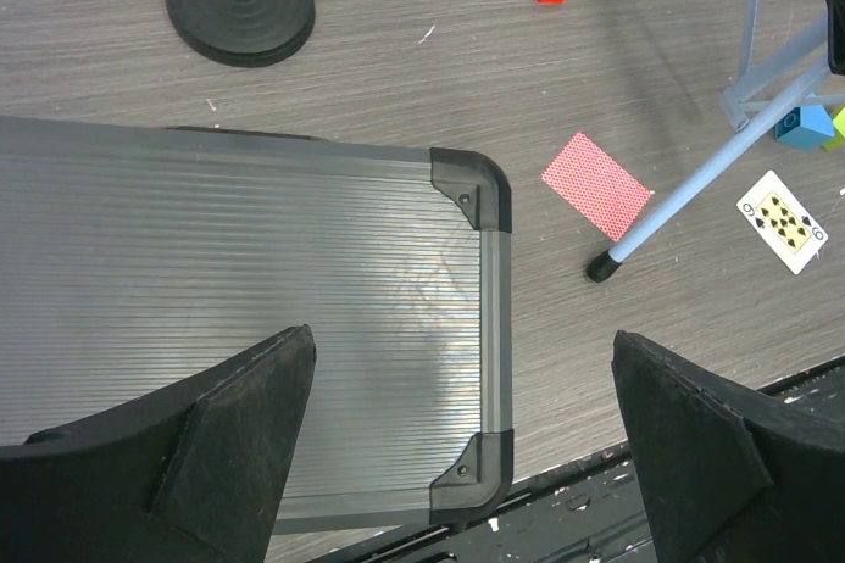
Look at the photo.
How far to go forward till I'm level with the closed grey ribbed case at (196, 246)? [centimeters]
9.8 cm more.

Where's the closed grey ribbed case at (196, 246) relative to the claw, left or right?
Left, no doubt.

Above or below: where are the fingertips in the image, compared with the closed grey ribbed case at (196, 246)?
In the image, the fingertips are below the closed grey ribbed case at (196, 246).

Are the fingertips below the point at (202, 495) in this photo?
No.

